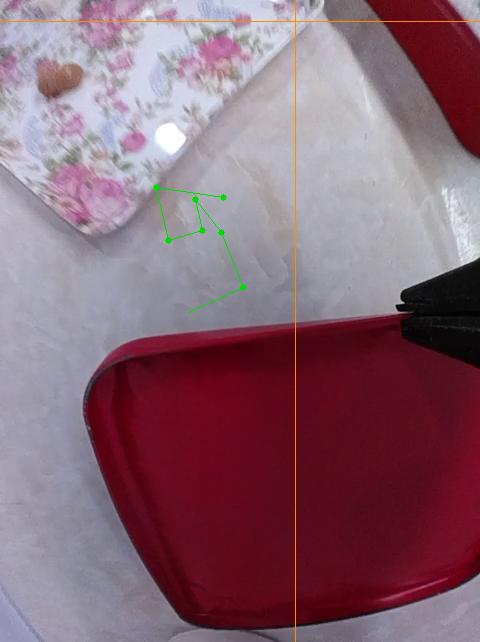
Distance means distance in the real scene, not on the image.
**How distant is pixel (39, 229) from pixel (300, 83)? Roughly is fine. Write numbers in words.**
eighteen centimetres

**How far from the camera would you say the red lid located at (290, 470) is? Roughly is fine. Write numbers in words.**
ten centimetres

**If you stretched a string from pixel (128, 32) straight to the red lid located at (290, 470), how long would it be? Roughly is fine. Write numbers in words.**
twenty-seven centimetres

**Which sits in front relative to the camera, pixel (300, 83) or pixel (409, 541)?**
pixel (409, 541)

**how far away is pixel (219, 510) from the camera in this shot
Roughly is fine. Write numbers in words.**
eleven centimetres

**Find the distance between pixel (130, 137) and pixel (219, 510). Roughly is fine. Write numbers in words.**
nineteen centimetres

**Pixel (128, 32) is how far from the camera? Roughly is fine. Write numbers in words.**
eighteen centimetres

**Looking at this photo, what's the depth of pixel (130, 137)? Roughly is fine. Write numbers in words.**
eighteen centimetres

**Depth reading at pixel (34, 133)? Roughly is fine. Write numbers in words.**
nineteen centimetres

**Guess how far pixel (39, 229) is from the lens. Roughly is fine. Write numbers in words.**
nineteen centimetres

